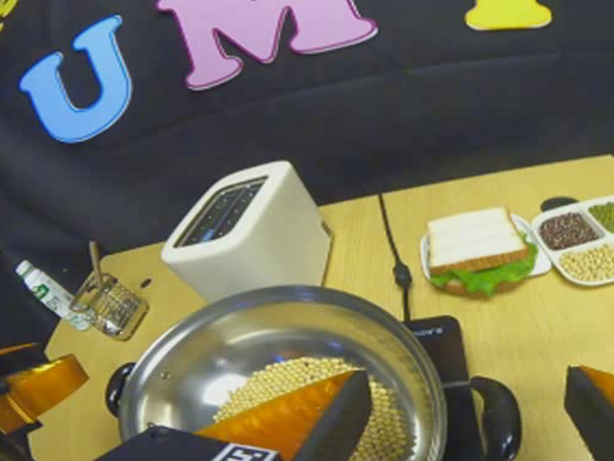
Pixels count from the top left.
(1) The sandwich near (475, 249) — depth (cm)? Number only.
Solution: 32.5
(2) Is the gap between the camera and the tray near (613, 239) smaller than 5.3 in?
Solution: no
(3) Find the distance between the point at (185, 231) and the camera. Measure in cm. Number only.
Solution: 41.1
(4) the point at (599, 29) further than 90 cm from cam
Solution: no
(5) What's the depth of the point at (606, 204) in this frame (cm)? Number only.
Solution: 33.9
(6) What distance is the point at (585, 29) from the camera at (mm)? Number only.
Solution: 420
